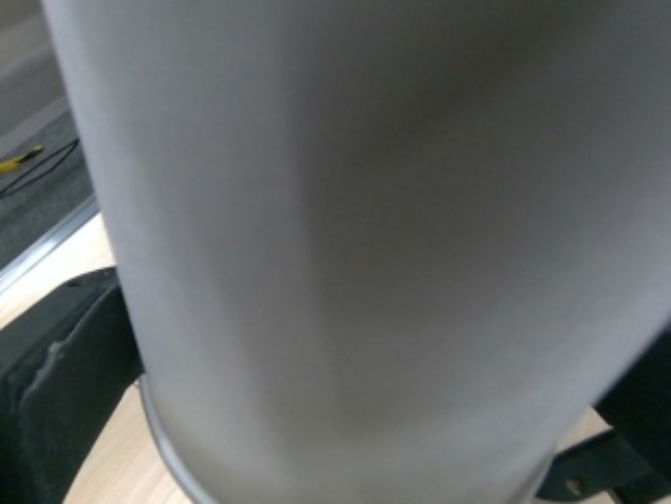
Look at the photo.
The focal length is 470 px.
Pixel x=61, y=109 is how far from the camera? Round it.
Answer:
Depth: 159 cm.
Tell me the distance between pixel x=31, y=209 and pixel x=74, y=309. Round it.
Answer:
Close to 149 cm.
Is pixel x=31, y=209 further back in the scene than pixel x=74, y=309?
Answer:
yes
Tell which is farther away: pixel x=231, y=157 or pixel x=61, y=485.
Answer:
The more distant is pixel x=61, y=485.
